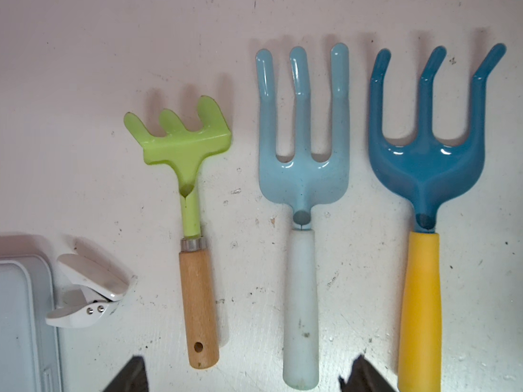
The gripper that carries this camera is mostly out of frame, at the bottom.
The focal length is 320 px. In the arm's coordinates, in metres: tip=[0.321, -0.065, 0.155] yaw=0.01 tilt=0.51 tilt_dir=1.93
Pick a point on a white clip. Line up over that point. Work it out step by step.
White clip: pixel (103, 288)
Going straight down, the gripper lands at: (280, 270)
Offset right in the picture ≈ -0.134 m
Offset up in the picture ≈ -0.014 m
Picture right, in the arm's axes = (cos(yaw), sin(yaw)) = (cos(0.01), sin(0.01)) = (1.000, 0.010)
Picture up, in the arm's axes = (-sin(yaw), cos(yaw)) = (-0.010, 1.000)
Move = offset right × picture right + offset up × picture up = -0.134 × (1.000, 0.010) + (-0.014) × (-0.010, 1.000) = (-0.134, -0.015) m
Goal = tip + move = (0.321, -0.065) + (-0.134, -0.015) = (0.187, -0.080) m
Length of the move = √((-0.134)² + (-0.015)²) = 0.135 m
Lined up already (within 0.02 m)? 0.135 ≥ 0.02, so no
